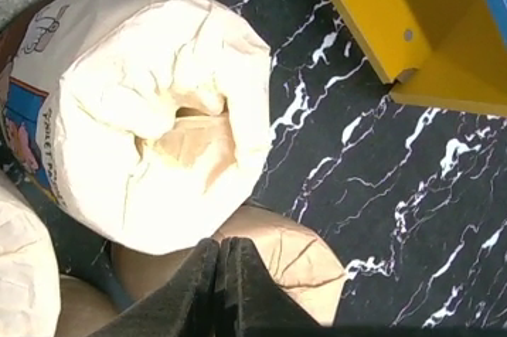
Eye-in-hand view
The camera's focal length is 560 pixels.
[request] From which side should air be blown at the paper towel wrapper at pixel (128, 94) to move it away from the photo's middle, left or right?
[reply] Right.
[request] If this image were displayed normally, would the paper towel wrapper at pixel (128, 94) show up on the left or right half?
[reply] Left.
